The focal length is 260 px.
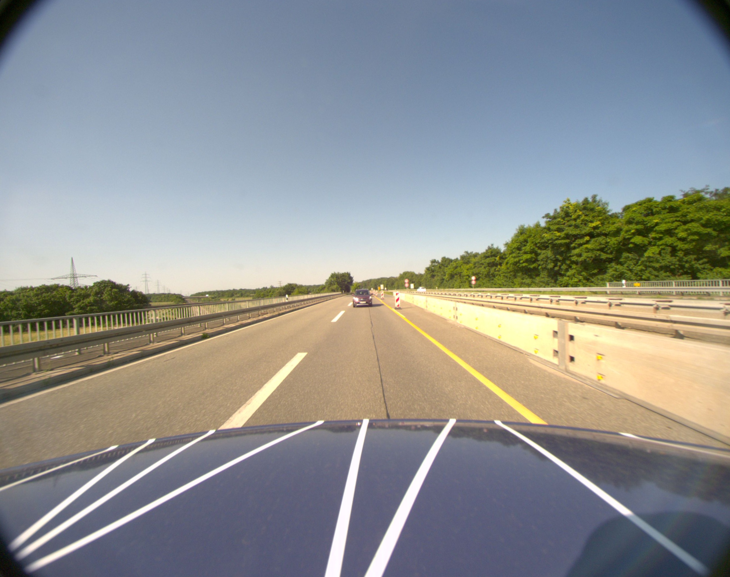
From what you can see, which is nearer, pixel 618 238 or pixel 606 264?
pixel 618 238

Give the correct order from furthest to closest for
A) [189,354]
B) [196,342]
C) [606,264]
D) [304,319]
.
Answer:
1. [606,264]
2. [304,319]
3. [196,342]
4. [189,354]

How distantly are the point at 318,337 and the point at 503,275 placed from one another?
41.8m

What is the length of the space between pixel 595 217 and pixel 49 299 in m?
126

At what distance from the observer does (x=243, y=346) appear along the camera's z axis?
7.88 meters

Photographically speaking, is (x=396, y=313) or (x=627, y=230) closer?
(x=396, y=313)

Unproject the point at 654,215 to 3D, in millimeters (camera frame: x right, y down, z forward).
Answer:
(26722, -7034, 23755)

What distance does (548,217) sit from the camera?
30341 millimetres

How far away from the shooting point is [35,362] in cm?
474

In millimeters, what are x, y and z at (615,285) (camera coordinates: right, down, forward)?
(23966, -558, 24649)

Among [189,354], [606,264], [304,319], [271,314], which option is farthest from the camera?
[606,264]

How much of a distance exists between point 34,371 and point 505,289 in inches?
1681

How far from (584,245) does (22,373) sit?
132 feet

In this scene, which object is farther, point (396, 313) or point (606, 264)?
point (606, 264)

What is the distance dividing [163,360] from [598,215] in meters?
37.5

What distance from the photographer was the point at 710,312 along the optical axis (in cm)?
587

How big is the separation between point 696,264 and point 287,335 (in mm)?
31079

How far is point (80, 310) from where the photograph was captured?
76752mm

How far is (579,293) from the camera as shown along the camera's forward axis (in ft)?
81.3

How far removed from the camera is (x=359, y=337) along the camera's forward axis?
8888 millimetres

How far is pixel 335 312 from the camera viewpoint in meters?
18.2

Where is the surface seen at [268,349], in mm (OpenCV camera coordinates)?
(-2844, 1689, 7446)

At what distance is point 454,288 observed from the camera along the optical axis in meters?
59.2
